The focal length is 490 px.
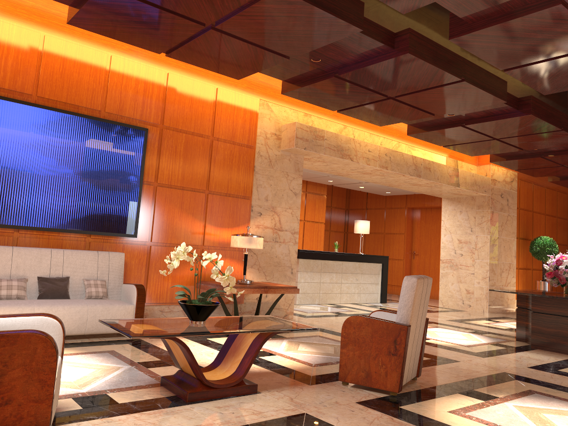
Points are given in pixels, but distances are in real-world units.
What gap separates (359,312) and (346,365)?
578 cm

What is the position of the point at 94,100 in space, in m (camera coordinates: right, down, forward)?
(-2.38, -1.16, 6.16)

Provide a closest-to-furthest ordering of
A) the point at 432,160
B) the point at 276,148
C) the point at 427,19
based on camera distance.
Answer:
the point at 427,19
the point at 276,148
the point at 432,160

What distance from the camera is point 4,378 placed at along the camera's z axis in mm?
2400

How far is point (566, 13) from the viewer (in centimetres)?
421

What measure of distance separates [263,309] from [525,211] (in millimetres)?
9080

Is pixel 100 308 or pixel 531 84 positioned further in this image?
pixel 531 84

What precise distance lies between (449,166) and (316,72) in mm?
5430

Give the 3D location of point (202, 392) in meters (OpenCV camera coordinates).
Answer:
(-0.58, 1.42, 3.50)

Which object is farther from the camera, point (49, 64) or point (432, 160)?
point (432, 160)

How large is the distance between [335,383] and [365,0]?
435cm

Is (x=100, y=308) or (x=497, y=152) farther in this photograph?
(x=497, y=152)

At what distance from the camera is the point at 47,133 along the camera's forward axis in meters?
5.75

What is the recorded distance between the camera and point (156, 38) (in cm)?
533

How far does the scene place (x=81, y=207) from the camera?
5.95 m

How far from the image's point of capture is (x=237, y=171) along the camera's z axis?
24.5 ft

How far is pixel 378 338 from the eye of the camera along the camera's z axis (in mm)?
4028

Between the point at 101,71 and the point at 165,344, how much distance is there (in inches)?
154

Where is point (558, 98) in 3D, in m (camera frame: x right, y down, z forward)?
(4.95, -1.71, 8.87)

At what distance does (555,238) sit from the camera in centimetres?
1460

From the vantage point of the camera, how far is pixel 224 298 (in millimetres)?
7238

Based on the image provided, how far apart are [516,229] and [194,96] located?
9.88 meters

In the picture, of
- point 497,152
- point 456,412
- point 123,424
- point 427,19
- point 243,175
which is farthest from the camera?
point 497,152
